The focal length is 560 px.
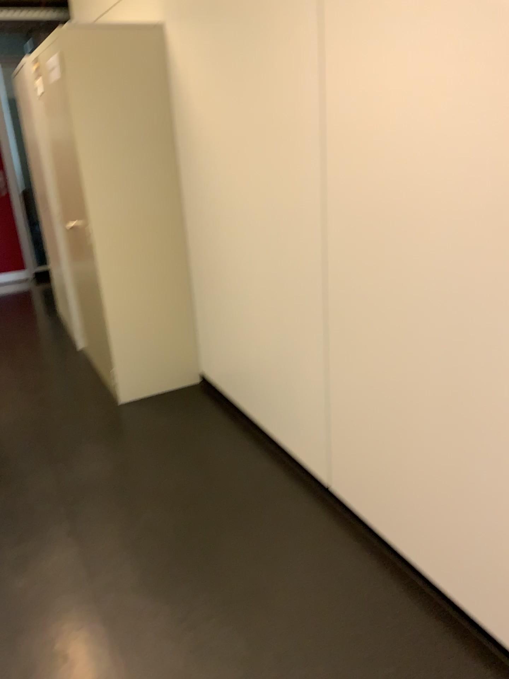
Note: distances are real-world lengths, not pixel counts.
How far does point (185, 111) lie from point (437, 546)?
2201mm

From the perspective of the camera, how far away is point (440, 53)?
131 centimetres

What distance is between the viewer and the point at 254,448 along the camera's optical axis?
2680mm

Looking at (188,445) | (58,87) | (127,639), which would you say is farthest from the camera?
(58,87)

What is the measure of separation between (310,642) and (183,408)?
1.62m

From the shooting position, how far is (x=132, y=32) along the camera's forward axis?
8.80 feet

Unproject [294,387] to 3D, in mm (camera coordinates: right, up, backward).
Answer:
(171, -231, -2361)

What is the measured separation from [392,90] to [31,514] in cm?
204

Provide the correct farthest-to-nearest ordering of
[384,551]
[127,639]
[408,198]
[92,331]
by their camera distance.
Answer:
[92,331] > [384,551] > [127,639] > [408,198]

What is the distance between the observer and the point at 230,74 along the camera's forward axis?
2268 mm

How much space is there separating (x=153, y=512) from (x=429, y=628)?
3.62 feet

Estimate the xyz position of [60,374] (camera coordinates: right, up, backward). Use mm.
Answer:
(-1233, -269, -3621)

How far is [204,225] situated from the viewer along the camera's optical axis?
285 cm

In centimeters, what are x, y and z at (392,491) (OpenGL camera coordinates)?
(46, -52, -187)

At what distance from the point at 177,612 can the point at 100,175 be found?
2027 millimetres

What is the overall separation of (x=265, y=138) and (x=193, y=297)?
126cm

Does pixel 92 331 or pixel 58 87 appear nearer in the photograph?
pixel 58 87

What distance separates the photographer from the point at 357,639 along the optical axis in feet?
5.41

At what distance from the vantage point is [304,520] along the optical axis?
2.17 meters

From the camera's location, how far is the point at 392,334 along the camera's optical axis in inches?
66.7

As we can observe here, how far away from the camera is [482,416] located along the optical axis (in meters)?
1.43

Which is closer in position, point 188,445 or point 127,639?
point 127,639

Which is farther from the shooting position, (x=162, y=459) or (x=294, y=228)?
(x=162, y=459)
